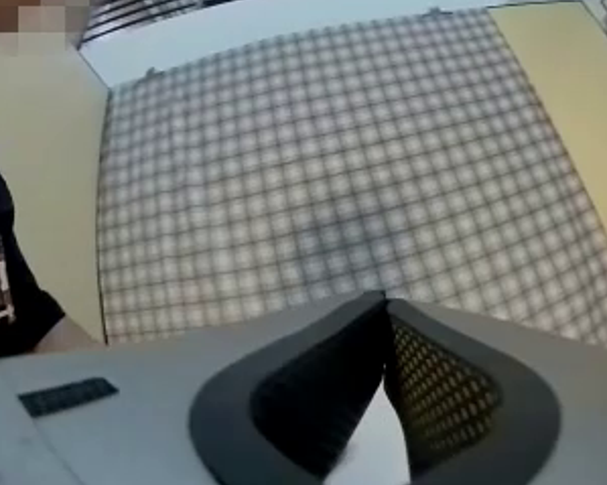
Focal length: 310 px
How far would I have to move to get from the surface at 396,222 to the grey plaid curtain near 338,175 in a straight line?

About 26.1cm

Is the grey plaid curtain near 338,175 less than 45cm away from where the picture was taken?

No

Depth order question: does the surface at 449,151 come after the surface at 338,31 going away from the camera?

No

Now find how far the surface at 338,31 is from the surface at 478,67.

About 65.8cm

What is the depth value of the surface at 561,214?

About 87.6cm

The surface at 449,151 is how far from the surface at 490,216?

About 28.0cm

